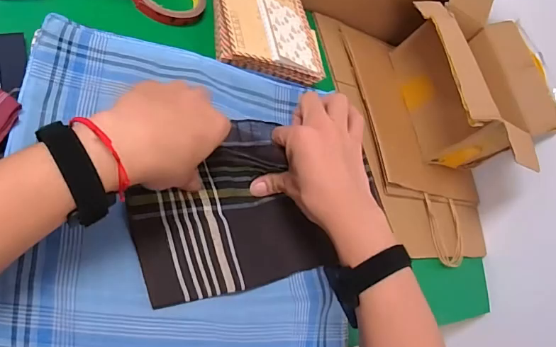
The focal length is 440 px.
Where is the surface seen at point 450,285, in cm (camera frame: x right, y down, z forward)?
(28.0, 16.7, 63.5)

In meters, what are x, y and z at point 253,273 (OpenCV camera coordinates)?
(-0.022, 0.095, 0.408)

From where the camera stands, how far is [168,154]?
0.29 meters

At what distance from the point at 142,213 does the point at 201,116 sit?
10.6cm

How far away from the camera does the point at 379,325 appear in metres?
0.33

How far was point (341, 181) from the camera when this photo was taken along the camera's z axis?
396 mm

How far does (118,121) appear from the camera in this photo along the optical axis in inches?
10.52

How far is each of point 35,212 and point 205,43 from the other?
341 mm

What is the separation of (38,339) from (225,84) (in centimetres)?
32.6

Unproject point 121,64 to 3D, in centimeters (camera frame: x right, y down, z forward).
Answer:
(-15.4, -11.3, 41.3)

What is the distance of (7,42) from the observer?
0.36 meters

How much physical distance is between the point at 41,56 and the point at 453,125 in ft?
1.88

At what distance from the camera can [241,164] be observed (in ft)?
1.48

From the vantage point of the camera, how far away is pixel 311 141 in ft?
1.34

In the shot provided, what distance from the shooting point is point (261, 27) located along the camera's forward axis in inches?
20.39

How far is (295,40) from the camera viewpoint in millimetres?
533

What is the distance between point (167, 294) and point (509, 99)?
2.017 ft
